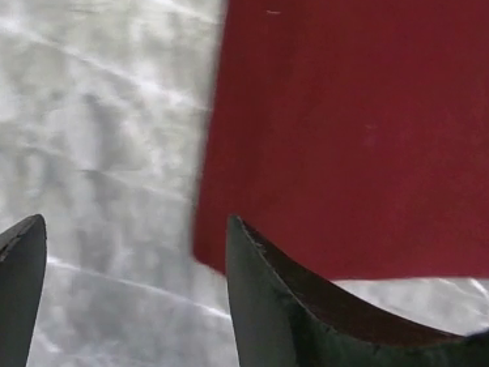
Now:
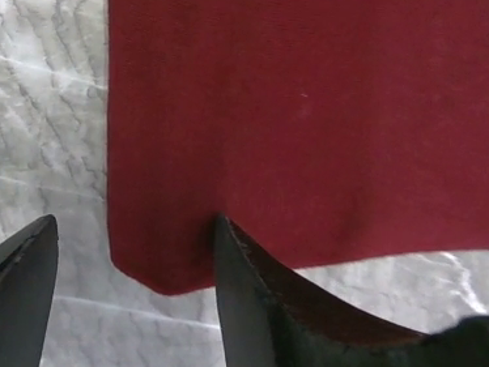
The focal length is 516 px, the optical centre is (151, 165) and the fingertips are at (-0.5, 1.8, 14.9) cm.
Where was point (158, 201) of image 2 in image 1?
[236, 206]
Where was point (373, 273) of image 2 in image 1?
[412, 297]
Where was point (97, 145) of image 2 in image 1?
[191, 155]
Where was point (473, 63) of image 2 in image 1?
out of view
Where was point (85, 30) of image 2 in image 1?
[196, 61]
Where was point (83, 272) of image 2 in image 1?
[164, 264]
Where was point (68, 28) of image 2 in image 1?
[182, 58]
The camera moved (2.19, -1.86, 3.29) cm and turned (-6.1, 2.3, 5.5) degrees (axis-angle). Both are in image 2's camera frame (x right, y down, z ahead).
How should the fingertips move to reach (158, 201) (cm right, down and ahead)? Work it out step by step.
In image 1: (236, 206)
Lens distortion: small
With the camera's turn undone = (236, 206) rotated by (6.1, -2.3, -5.5) degrees = (216, 144)
Disparity in x = 216 - 158 = 58 px
Pixels from centre = 216 - 151 = 65 px
Depth = (focal length * move right - pixels from centre * move ahead) / disparity = (516 * 2.19 - 65 * 3.29) / 58 = (1130.04 - 213.85) / 58 = 916.19 / 58 = 15.8 cm
Right of the camera = (x - centre x) * depth / focal length = (158 - 151) * 15.8 / 516 = 0.2 cm
Down from the camera = (y - centre y) * depth / focal length = (201 - 165) * 15.8 / 516 = 1.1 cm
From the fingertips = (right, down, depth) - fingertips = (0.2, 1.1, 15.8) - (-0.5, 1.8, 14.9) = (0.7, -0.7, 0.9) cm
Between the fingers? maybe
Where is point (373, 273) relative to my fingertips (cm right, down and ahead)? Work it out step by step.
In image 1: (412, 297)
Lens distortion: small
With the camera's turn undone = (412, 297) rotated by (6.1, -2.3, -5.5) degrees = (390, 214)
Disparity in y = 214 - 273 = -59 px
Pixels from centre = 214 - 165 = 49 px
Depth = (focal length * move down - pixels from centre * move ahead) / disparity = (516 * (-1.86) - 49 * 3.29) / (-59) = (-959.76 - 161.21) / (-59) = -1120.97 / (-59) = 19.0 cm
Right of the camera = (x - centre x) * depth / focal length = (373 - 151) * 19.0 / 516 = 8.2 cm
Down from the camera = (y - centre y) * depth / focal length = (273 - 165) * 19.0 / 516 = 4.0 cm
From the fingertips = (right, down, depth) - fingertips = (8.2, 4.0, 19.0) - (-0.5, 1.8, 14.9) = (8.7, 2.2, 4.1) cm
Between the fingers? no
